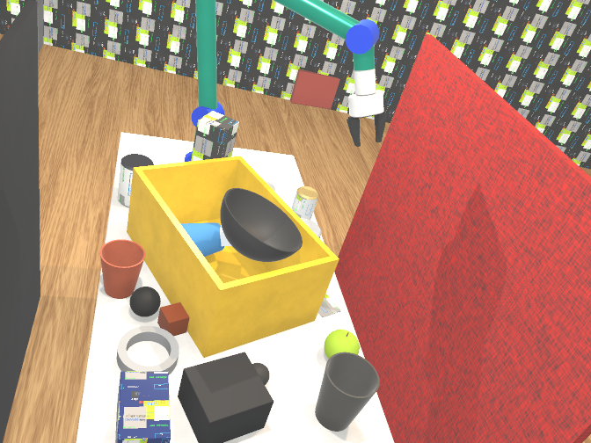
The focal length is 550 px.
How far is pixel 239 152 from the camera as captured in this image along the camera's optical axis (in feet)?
5.366

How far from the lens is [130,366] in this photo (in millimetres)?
904

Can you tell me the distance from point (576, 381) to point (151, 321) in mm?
755

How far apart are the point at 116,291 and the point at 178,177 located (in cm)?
28.9

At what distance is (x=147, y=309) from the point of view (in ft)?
3.272

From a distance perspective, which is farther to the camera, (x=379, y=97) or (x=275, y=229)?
(x=379, y=97)

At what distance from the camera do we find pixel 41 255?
2.035 metres

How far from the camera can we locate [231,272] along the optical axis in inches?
46.88

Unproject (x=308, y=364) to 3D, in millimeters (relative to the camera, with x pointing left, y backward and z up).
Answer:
(-24, -1041, -271)

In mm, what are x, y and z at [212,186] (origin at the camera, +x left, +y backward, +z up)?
(192, -1260, 80)

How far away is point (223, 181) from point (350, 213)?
1641 mm

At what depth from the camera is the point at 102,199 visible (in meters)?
2.405

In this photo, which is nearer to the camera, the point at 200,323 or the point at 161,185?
the point at 200,323

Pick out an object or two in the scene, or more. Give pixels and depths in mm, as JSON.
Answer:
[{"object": "block", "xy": [173, 319], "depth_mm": 988}, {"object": "box", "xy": [224, 399], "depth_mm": 842}, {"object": "cup", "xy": [120, 276], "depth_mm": 1003}, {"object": "ball", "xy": [145, 301], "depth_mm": 994}]

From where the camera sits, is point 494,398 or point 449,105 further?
point 449,105

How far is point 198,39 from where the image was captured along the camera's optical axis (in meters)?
1.298

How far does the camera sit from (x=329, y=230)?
2666mm

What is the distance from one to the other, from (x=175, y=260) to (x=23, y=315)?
0.815 m
